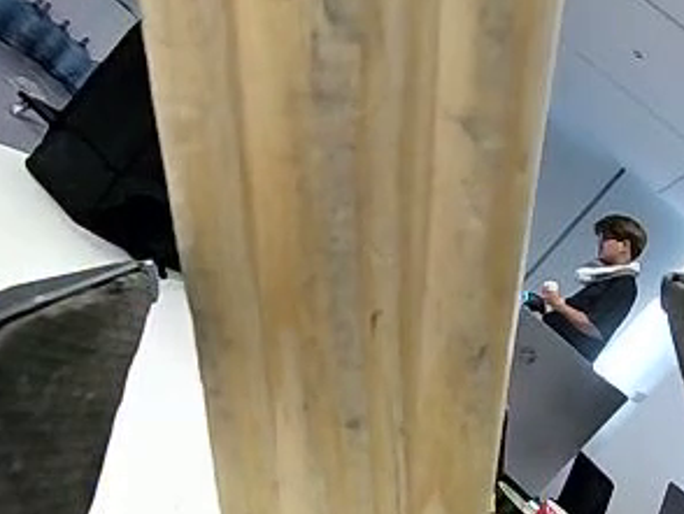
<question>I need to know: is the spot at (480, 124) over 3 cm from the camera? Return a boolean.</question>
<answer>true</answer>
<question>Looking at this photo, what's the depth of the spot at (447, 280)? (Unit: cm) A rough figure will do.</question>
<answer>The z-distance from the camera to the spot at (447, 280) is 8 cm.</answer>
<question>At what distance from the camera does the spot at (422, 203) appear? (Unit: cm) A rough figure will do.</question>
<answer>The spot at (422, 203) sits 7 cm from the camera.</answer>
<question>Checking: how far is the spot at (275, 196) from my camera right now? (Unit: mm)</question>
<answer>From the lens, the spot at (275, 196) is about 77 mm away.</answer>
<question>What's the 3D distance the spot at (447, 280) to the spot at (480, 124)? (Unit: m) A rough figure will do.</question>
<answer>The real-world distance between the spot at (447, 280) and the spot at (480, 124) is approximately 0.02 m.</answer>
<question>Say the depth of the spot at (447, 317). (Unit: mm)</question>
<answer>Looking through the camera, the spot at (447, 317) is about 79 mm away.</answer>
